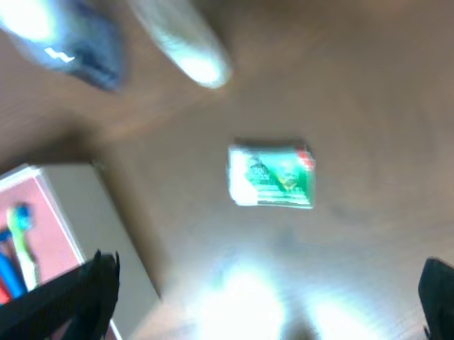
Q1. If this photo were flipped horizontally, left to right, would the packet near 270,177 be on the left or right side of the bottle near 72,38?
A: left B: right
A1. A: left

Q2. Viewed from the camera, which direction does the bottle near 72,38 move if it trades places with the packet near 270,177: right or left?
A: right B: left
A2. A: right

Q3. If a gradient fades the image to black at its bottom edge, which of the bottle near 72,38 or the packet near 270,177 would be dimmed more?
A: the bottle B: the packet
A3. B: the packet

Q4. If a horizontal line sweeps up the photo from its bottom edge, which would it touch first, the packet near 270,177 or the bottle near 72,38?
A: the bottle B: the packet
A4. B: the packet

